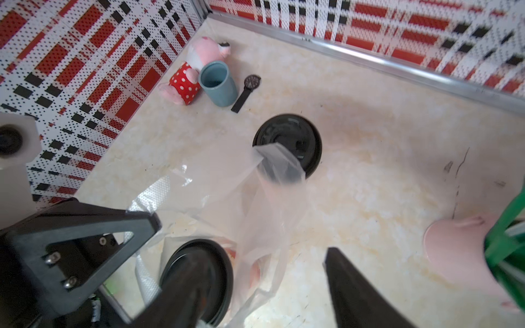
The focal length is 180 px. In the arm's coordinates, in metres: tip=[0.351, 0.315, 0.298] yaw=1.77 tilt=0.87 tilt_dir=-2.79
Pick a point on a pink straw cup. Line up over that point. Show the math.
Pink straw cup: pixel (454, 256)
Spot straight below the gripper: (291, 250)
Error right in the picture ≈ 0.227 m
Error up in the picture ≈ -0.002 m
Picture right, in the arm's axes = (cos(yaw), sin(yaw)) = (cos(1.77), sin(1.77)) = (-0.198, 0.980)
Picture up, in the arm's axes = (-sin(yaw), cos(yaw)) = (-0.980, -0.198)
Move = error right × picture right + error up × picture up = 0.227 × (-0.198, 0.980) + (-0.002) × (-0.980, -0.198) = (-0.043, 0.223) m
Goal = tip + move = (0.351, 0.315) + (-0.043, 0.223) = (0.308, 0.538) m
Distance to move = √((-0.043)² + 0.223²) = 0.227 m
Lined up before the move (within 0.02 m)? 0.227 ≥ 0.02, so no
